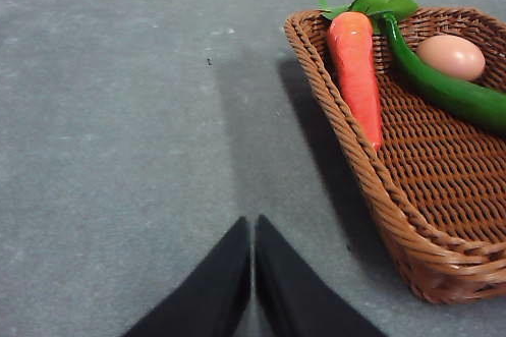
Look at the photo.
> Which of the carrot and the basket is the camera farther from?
The carrot
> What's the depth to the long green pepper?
36.5cm
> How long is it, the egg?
5.7cm
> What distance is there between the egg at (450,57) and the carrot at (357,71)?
9.7cm
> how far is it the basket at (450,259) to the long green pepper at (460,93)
21.0cm
